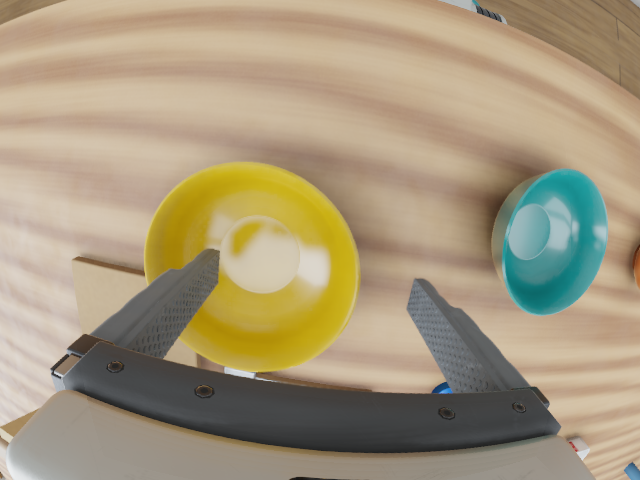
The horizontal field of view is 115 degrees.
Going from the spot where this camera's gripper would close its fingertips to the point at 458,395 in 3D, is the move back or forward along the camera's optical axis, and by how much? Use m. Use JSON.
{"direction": "back", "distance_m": 0.132}

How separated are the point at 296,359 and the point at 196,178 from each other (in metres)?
0.129

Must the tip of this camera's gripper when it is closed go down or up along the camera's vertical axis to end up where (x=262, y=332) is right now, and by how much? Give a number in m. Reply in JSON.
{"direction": "down", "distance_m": 0.041}

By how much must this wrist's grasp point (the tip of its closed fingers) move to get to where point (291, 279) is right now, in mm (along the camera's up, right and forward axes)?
(-2, -18, 28)

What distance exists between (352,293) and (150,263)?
129mm

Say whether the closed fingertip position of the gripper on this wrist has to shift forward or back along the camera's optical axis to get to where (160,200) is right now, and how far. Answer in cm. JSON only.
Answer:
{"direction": "forward", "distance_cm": 2.1}

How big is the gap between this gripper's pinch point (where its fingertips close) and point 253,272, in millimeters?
54

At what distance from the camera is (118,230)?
23.4cm

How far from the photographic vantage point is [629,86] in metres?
0.850

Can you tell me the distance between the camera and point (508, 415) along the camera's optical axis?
0.215 ft

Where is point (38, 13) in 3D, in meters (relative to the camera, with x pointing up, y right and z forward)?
(0.235, -0.292, 0.177)

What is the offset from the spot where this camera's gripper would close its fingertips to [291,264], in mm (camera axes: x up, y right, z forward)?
(9, -18, 25)

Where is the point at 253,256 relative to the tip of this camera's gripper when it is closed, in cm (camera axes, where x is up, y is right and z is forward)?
(1.5, -4.6, 2.4)

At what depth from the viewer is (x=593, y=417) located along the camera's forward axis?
11.76 inches

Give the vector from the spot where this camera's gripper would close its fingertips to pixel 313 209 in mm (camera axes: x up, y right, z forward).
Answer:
(47, -2, 0)

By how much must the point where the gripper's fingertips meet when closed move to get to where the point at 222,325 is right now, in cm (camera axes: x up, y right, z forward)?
(-3.6, -7.0, 1.8)

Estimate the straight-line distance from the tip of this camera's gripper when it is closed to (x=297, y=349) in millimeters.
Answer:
48

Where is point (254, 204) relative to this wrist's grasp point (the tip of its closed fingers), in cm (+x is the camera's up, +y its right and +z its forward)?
(5.2, -4.3, 1.0)

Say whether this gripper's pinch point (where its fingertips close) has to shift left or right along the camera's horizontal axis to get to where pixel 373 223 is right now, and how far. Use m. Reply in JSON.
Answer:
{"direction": "right", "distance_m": 0.042}

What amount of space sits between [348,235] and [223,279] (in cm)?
11.0
